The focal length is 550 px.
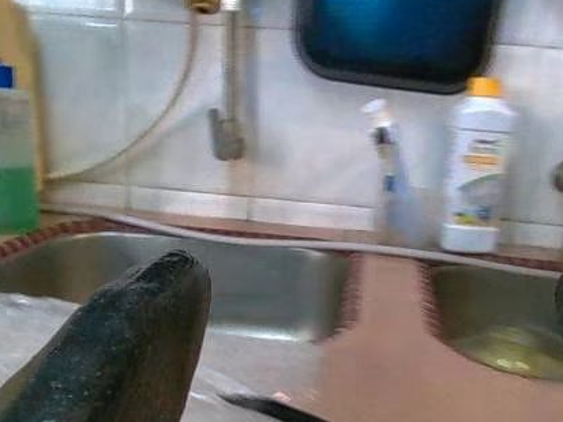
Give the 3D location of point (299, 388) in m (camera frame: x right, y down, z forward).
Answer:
(0.011, 0.112, 0.338)

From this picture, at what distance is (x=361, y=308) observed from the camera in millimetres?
504

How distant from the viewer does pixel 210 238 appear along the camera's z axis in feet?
2.429

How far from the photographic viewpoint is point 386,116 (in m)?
0.657

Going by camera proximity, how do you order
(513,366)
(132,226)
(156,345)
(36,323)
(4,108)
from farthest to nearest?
1. (132,226)
2. (4,108)
3. (513,366)
4. (36,323)
5. (156,345)

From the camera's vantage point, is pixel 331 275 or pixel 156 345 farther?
pixel 331 275

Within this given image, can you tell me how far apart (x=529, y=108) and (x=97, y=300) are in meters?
0.748

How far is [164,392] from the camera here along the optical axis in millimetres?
80

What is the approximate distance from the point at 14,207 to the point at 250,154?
0.308 metres

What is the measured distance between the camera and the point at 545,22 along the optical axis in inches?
27.27

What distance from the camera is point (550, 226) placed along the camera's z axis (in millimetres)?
738

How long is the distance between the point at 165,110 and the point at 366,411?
0.587 meters

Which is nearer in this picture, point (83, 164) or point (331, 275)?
point (331, 275)

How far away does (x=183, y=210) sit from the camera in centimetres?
83.6

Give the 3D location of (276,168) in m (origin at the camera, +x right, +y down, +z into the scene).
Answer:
(-0.006, -0.062, 0.799)

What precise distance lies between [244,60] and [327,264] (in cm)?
30.9

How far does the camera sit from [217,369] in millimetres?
348

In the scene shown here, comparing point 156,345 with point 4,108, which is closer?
point 156,345

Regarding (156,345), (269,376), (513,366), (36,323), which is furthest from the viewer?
(513,366)

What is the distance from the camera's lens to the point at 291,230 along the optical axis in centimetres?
77.8

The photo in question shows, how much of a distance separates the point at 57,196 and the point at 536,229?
71.2cm

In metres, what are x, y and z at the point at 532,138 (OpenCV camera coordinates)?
(0.343, -0.100, 0.721)

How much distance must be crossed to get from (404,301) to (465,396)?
17.5 cm
